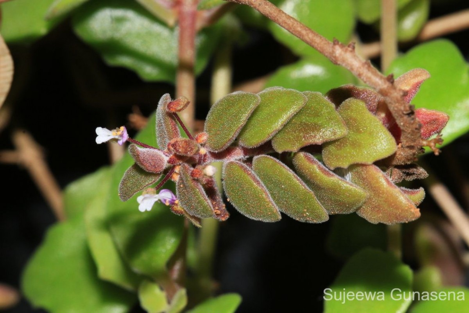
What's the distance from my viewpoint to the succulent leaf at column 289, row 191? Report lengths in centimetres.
16.3
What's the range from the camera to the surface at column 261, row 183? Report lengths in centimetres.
16.5
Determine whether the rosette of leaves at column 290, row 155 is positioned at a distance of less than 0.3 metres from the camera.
Yes.
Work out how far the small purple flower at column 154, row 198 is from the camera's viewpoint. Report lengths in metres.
0.161
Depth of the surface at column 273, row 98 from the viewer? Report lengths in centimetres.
16.5
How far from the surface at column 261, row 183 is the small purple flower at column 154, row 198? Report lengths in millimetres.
22
